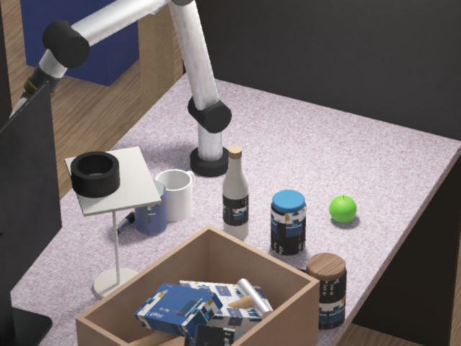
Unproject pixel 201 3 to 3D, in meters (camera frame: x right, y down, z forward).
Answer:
(-0.075, -0.439, 3.948)

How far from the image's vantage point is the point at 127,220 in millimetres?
3520

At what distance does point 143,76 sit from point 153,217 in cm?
104.0

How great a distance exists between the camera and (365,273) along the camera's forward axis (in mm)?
3386

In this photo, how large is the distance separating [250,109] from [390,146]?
1.273ft

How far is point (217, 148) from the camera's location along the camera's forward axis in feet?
12.044

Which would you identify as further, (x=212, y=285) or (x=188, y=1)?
(x=188, y=1)

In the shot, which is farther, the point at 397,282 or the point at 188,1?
the point at 397,282

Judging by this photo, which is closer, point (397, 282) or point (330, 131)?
point (330, 131)

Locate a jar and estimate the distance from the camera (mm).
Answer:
(329, 287), 3159 mm

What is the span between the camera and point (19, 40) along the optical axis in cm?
561.9

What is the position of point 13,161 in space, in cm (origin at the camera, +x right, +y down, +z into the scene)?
(-44.0, -2.3, 309.1)

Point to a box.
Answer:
(178, 309)

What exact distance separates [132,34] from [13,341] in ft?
7.756

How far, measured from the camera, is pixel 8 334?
317.7 cm

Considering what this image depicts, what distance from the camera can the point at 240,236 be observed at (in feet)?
11.432

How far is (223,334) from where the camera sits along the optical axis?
2.950 m

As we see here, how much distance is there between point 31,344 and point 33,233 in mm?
238

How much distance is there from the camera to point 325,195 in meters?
3.626
